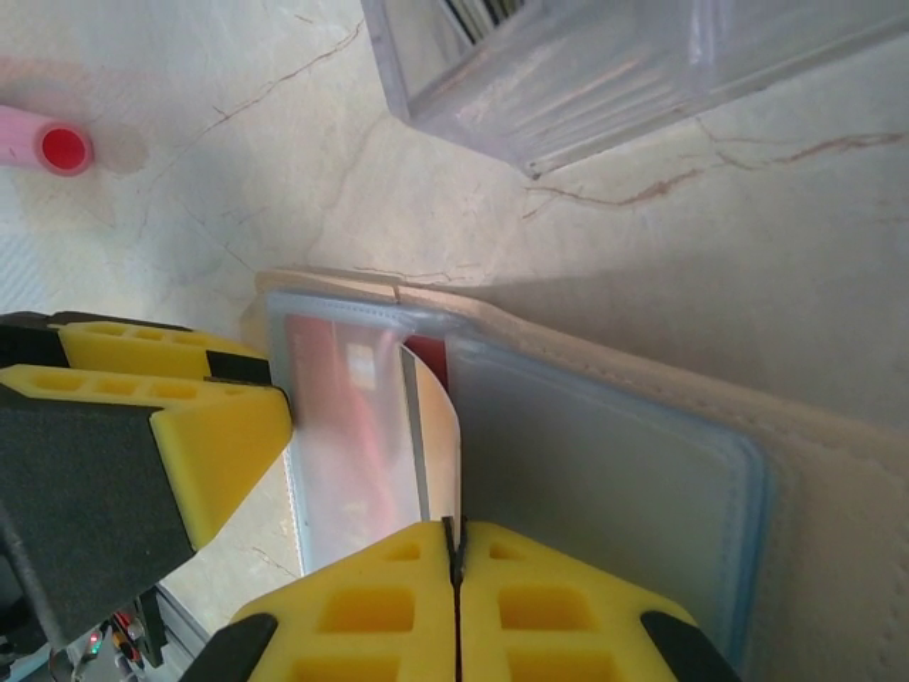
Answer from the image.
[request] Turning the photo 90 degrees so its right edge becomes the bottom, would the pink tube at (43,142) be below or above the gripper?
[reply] above
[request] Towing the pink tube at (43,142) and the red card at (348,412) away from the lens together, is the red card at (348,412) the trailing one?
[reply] yes
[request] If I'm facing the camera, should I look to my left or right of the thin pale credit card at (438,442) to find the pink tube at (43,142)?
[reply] right
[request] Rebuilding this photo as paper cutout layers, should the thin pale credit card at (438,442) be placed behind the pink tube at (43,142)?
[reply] no
